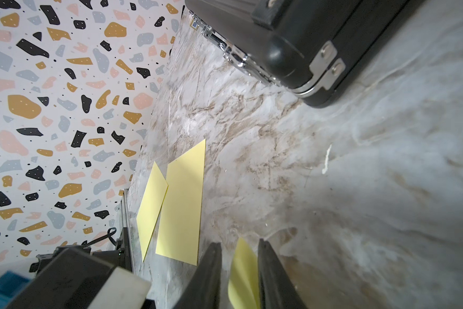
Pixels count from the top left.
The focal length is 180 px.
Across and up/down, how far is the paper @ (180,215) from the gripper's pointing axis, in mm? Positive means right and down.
(-87, 107)
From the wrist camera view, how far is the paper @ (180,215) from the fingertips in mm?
187
